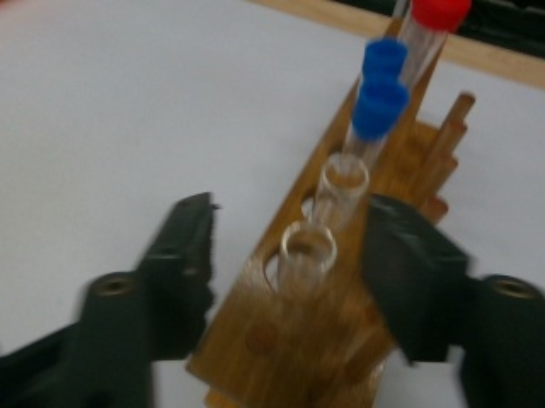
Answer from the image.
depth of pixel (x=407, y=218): 9 cm
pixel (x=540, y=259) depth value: 24 cm
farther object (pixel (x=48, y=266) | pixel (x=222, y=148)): pixel (x=222, y=148)
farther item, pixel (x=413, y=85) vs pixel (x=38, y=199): pixel (x=38, y=199)
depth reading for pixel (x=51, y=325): 19 cm
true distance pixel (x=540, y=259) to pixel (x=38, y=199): 33 cm
